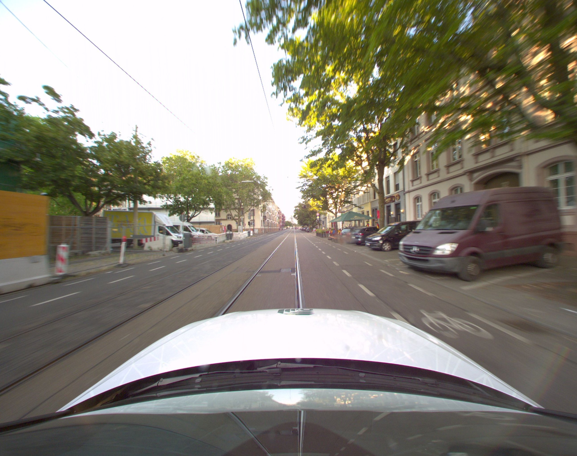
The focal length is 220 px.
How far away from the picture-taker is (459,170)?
13.7m

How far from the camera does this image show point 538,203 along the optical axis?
6.85 meters

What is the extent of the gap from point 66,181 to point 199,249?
9.32 metres

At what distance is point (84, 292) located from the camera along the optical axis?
5.93 m

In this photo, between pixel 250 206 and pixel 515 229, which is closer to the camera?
pixel 515 229

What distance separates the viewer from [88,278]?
322 inches

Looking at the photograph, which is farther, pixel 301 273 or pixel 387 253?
pixel 387 253

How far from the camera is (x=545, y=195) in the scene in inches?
276

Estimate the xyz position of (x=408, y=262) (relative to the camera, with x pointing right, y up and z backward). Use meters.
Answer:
(3.64, -1.11, -6.78)

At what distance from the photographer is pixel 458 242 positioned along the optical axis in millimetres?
5813

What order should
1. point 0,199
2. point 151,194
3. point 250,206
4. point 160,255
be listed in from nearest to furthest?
1. point 0,199
2. point 160,255
3. point 151,194
4. point 250,206

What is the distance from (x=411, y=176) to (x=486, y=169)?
305 inches

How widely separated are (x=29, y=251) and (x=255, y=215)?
59900 millimetres

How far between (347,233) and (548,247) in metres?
12.5

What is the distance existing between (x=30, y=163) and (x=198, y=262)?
12381 millimetres

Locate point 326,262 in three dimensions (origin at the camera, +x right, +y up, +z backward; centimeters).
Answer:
(149, -155, -954)

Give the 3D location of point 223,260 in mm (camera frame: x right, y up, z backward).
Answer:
(-3526, -1690, -11047)

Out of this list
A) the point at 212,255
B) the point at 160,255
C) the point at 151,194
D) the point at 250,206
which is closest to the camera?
the point at 212,255

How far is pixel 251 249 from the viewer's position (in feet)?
53.5

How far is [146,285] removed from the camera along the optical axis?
639cm

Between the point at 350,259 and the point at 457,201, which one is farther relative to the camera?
the point at 350,259

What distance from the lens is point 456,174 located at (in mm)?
13956

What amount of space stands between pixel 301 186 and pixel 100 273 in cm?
2570
